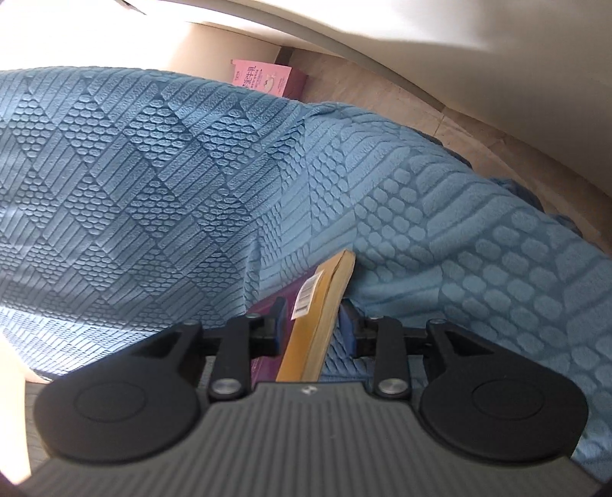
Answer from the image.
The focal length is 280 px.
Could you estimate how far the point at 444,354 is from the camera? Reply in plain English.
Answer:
From where the picture was taken, the point at 444,354 is about 0.067 m away.
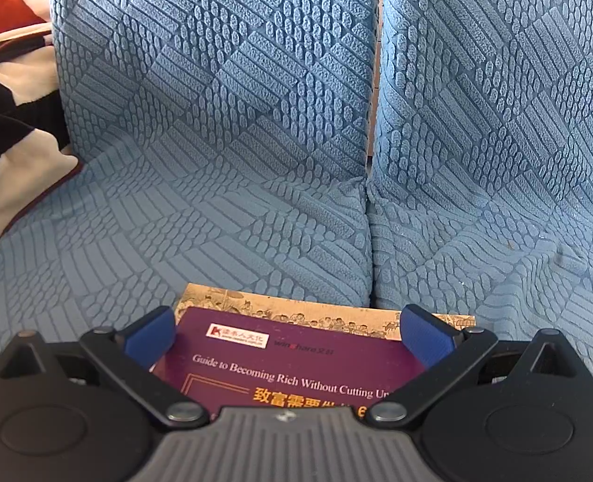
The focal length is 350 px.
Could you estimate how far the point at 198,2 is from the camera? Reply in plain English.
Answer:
From where the picture was taken, the point at 198,2 is about 0.258 m away.
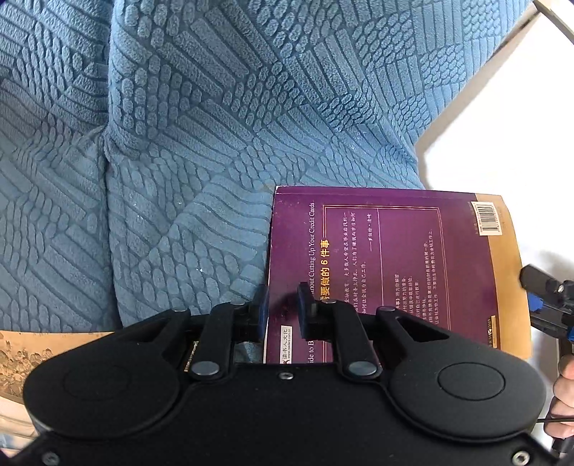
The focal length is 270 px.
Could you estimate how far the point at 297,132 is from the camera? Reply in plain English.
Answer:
From where the picture was taken, the point at 297,132 is about 0.234 m away.
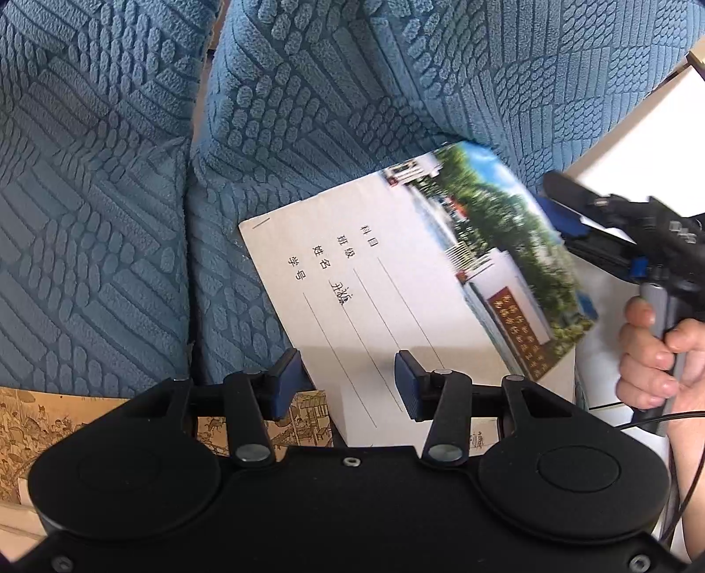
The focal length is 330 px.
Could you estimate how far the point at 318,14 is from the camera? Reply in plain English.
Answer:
From where the picture was taken, the point at 318,14 is about 0.122 m away.
